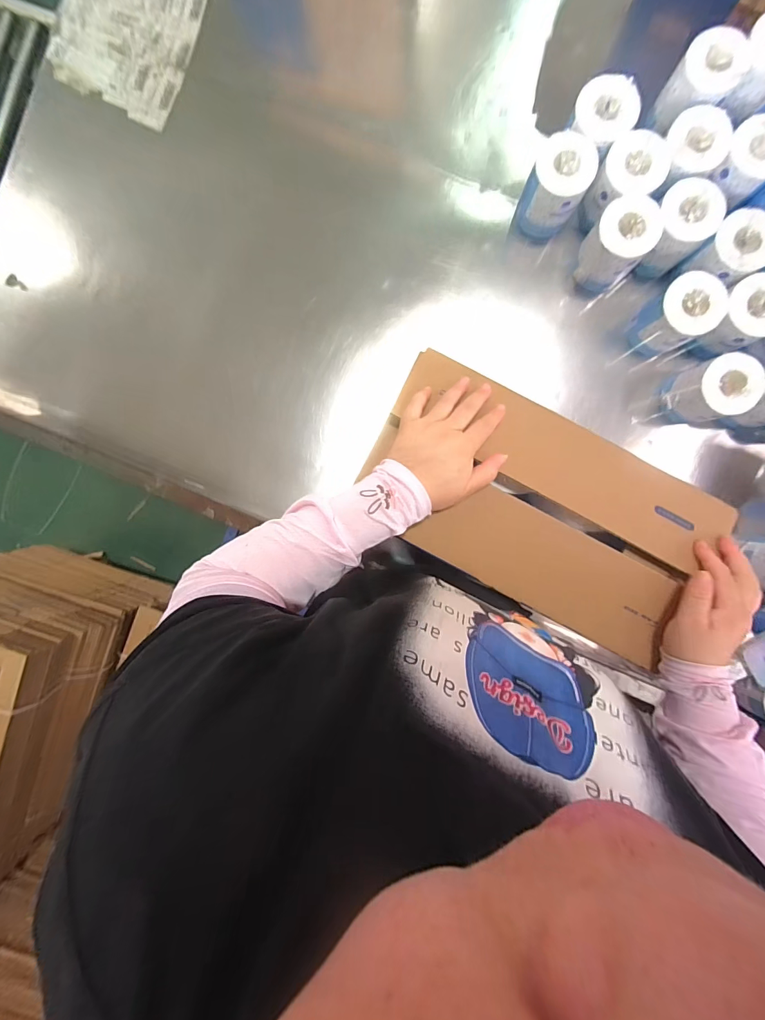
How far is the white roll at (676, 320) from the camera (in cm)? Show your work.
Opposite edges: (636, 354), (720, 280)
Physical span ≈ 20.2 cm
Apparent span = sqrt((720 - 636)^2 + (354 - 280)^2) = 112 px
Focal length ≈ 380 px
Distance from the camera = focal length * physical span / apparent span = 380 * 20.2 / 112 = 68.5 cm
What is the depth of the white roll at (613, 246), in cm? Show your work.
Opposite edges: (658, 204), (574, 289)
Physical span ≈ 21.3 cm
Apparent span = sqrt((658 - 574)^2 + (289 - 204)^2) = 120 px
Distance from the camera = focal length * physical span / apparent span = 380 * 21.3 / 120 = 67.5 cm
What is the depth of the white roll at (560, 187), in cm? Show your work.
Opposite edges: (581, 134), (528, 241)
Physical span ≈ 21.5 cm
Apparent span = sqrt((581 - 528)^2 + (241 - 134)^2) = 119 px
Distance from the camera = focal length * physical span / apparent span = 380 * 21.5 / 119 = 68.7 cm
